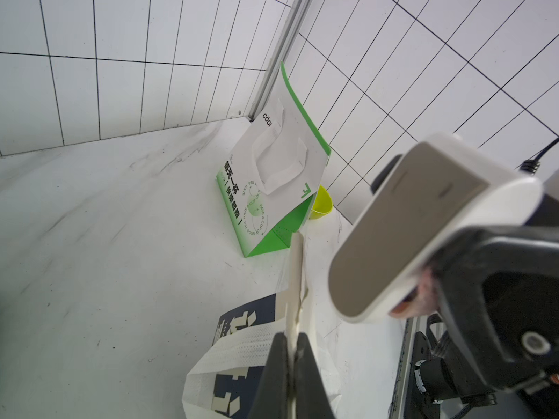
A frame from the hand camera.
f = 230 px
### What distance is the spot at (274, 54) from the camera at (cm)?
From the viewpoint of this photo, the spot at (274, 54) is 68.2 centimetres away.

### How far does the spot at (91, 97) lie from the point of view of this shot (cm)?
The distance from the camera to the spot at (91, 97) is 41.3 centimetres.

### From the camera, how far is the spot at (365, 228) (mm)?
From the lens, the spot at (365, 228) is about 78 millimetres away.

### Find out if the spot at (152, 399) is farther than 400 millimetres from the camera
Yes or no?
no

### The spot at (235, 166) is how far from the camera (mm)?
The range from the camera to the spot at (235, 166) is 479 millimetres.

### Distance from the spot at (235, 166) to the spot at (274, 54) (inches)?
The straight-line distance between the spot at (274, 54) and the spot at (235, 166) is 15.7 inches.

